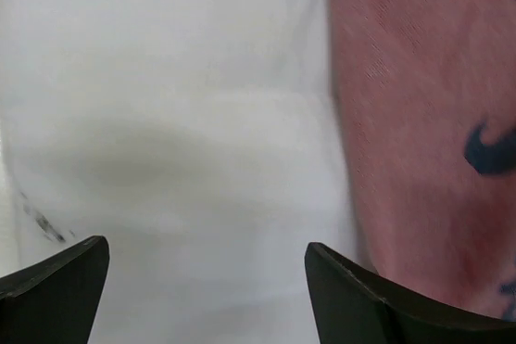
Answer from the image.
Tell me if the pillowcase near column 423, row 120 is on the right or left side of the gripper as shown in the photo.
Answer: Right
Hey, if the robot just pushed the gripper straight forward, would it end up more than 5 centimeters off from the pillow near column 173, row 166?
Answer: Nope
